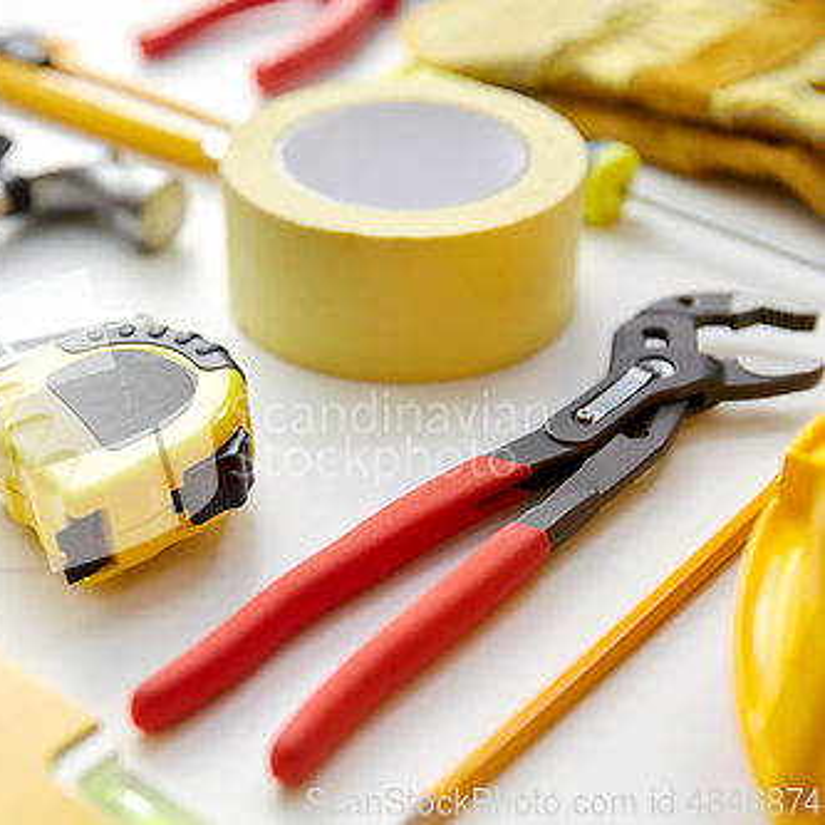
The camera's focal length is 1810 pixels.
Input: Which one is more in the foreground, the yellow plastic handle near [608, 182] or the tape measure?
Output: the tape measure
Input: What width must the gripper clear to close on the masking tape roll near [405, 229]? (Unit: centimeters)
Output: around 9.6 cm
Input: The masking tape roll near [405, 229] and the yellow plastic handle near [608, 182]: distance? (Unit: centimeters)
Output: around 10.9 cm
